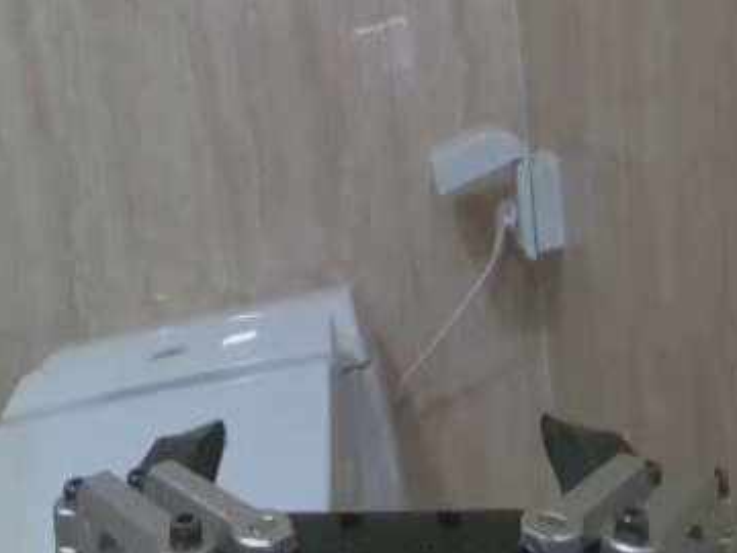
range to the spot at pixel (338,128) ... 91.3 cm
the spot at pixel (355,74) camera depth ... 90.5 cm
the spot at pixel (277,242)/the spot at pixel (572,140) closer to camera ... the spot at pixel (572,140)
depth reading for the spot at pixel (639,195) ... 59.2 cm
